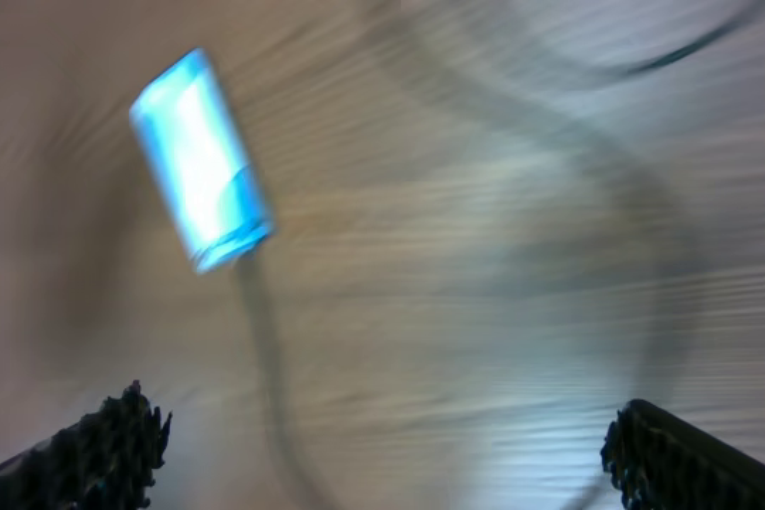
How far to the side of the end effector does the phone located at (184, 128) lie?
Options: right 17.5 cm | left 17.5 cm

left 17.5 cm

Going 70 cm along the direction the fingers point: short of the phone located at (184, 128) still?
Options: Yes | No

No

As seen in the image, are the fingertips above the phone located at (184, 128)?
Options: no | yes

no

